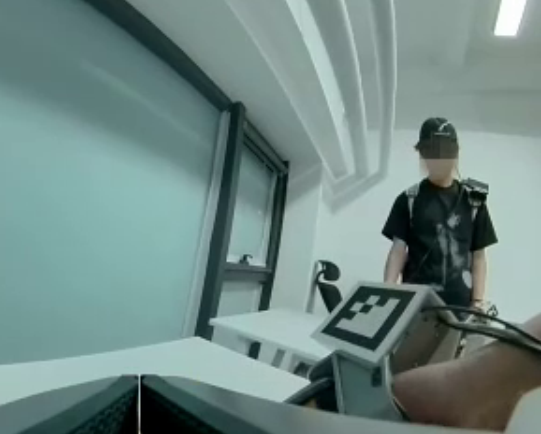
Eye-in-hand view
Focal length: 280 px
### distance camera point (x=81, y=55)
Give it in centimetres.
66.0

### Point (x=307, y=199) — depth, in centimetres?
220.7

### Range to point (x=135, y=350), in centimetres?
41.5

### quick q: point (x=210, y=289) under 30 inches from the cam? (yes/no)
No.

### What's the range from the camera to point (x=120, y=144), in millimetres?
830

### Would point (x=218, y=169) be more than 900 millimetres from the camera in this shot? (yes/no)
Yes.

